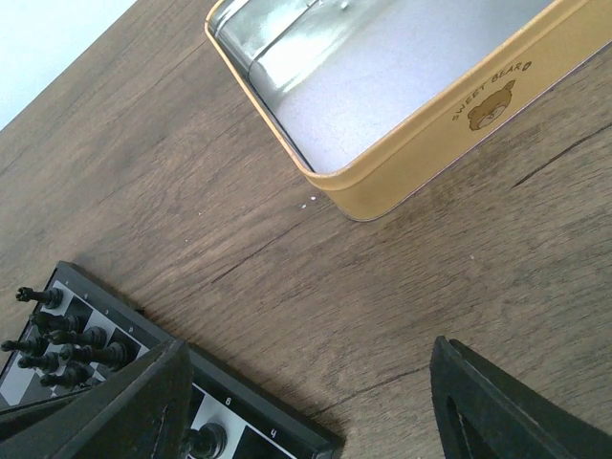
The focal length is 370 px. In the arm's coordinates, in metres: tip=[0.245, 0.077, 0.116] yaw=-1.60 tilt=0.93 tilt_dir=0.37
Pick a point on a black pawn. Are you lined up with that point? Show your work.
Black pawn: at (52, 296)
Where the gripper would land if lowered vertically: (410, 373)
Error right in the image ~ -0.270 m
Error up in the image ~ 0.057 m
Image right, in the arm's axes = (cos(yaw), sin(yaw)) = (cos(-1.60), sin(-1.60)) = (-0.029, -1.000)
Image up, in the arm's axes = (-sin(yaw), cos(yaw)) = (1.000, -0.029)
Move = error right * image right + error up * image up = -0.270 * (-0.029, -1.000) + 0.057 * (1.000, -0.029) = (0.065, 0.268) m
Target = tip + move = (0.245, 0.077) + (0.065, 0.268) = (0.310, 0.345) m
Length of the move = sqrt(0.065**2 + 0.268**2) = 0.276 m
Lined up (within 0.02 m)? 0.276 >= 0.02, so no
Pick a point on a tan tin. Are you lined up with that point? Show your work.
Tan tin: at (377, 91)
Where the gripper would land if lowered vertically: (410, 373)
Error right in the image ~ -0.002 m
Error up in the image ~ 0.170 m
Image right, in the arm's axes = (cos(yaw), sin(yaw)) = (cos(-1.60), sin(-1.60)) = (-0.029, -1.000)
Image up, in the arm's axes = (-sin(yaw), cos(yaw)) = (1.000, -0.029)
Move = error right * image right + error up * image up = -0.002 * (-0.029, -1.000) + 0.170 * (1.000, -0.029) = (0.170, -0.003) m
Target = tip + move = (0.245, 0.077) + (0.170, -0.003) = (0.415, 0.074) m
Length of the move = sqrt(0.170**2 + (-0.003)**2) = 0.170 m
Lined up (within 0.02 m)? 0.170 >= 0.02, so no
